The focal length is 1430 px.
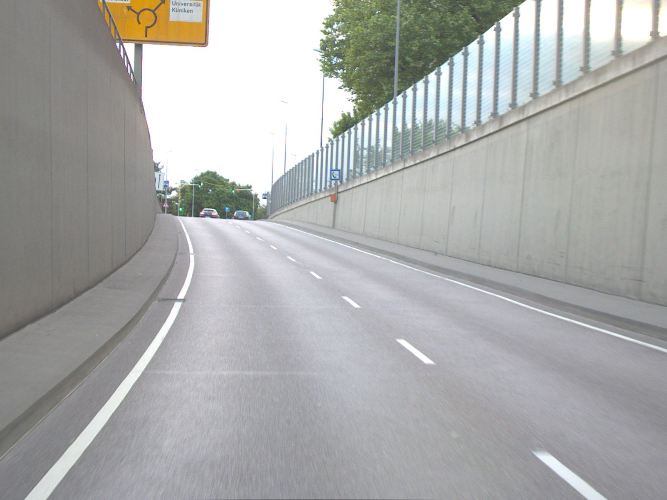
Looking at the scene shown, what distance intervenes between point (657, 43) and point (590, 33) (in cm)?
488

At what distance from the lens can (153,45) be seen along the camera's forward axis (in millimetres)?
43645

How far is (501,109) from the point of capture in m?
40.8

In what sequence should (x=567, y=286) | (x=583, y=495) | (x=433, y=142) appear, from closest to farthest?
1. (x=583, y=495)
2. (x=567, y=286)
3. (x=433, y=142)

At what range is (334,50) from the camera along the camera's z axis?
78802mm

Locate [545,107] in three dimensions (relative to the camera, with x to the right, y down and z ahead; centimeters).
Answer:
(508, -340, 3443)

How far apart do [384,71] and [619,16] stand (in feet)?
139

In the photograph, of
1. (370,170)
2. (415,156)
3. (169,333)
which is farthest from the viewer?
(370,170)

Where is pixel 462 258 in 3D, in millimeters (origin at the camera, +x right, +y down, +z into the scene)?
(3964, 276, 43928)

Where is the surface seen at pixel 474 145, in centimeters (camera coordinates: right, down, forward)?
(427, -315, 4348)

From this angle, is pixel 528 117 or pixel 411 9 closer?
pixel 528 117

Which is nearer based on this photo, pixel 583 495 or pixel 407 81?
pixel 583 495

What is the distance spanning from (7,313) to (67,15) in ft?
20.2

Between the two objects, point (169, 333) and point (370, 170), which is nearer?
point (169, 333)

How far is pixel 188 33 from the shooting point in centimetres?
4375

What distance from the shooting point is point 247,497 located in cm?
822

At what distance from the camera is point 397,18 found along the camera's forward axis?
71966mm

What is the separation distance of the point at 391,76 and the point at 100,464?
64.8 m

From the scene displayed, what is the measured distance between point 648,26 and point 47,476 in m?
21.1

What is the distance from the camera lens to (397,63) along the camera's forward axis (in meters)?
70.8

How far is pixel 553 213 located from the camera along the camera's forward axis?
1290 inches

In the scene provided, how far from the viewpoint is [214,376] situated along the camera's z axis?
1449 centimetres

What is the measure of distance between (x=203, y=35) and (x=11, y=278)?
96.7 ft
